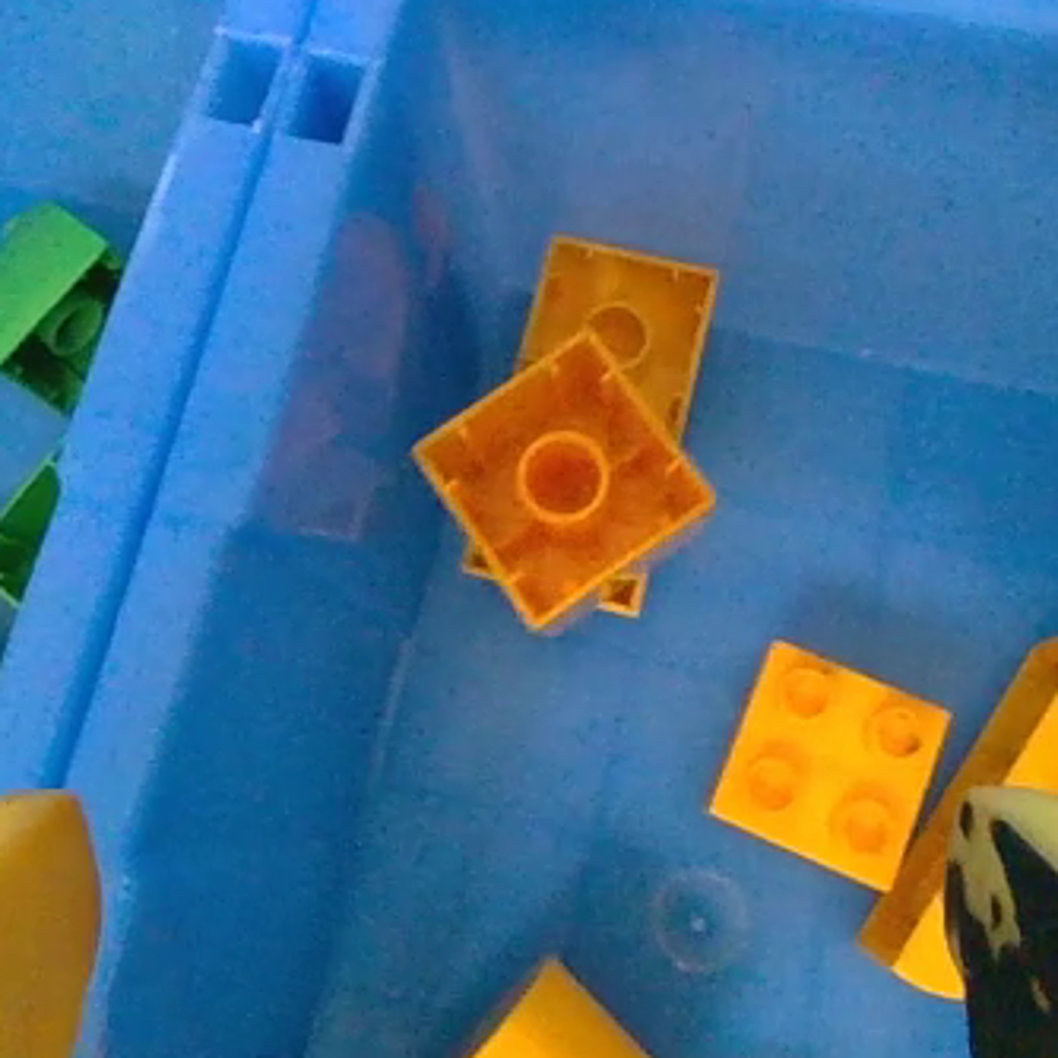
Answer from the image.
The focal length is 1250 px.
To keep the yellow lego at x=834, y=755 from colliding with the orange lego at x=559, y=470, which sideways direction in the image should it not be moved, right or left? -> Left
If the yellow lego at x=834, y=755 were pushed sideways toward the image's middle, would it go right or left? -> Left
